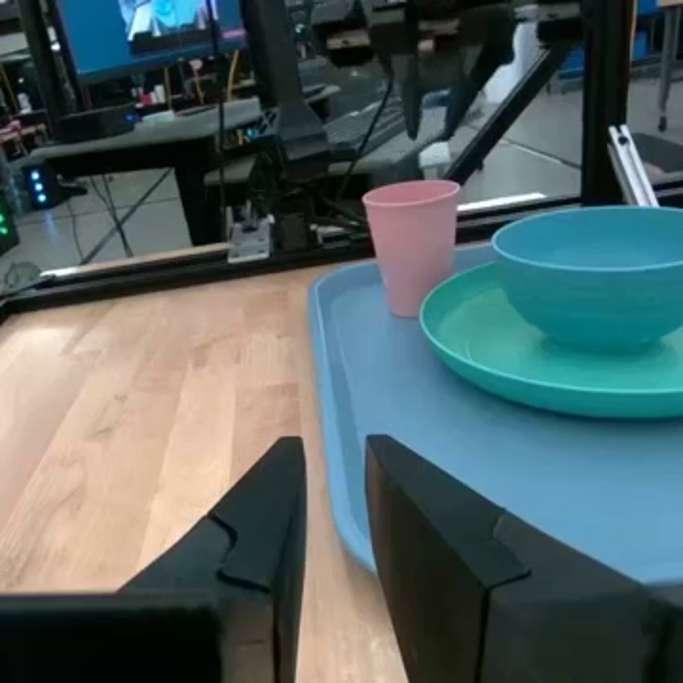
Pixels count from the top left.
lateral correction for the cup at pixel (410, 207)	right
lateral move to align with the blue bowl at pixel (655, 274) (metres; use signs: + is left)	-0.21
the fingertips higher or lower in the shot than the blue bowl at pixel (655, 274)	lower
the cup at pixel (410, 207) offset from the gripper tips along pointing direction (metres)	0.42
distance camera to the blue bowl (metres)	0.35
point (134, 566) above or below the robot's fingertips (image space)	below
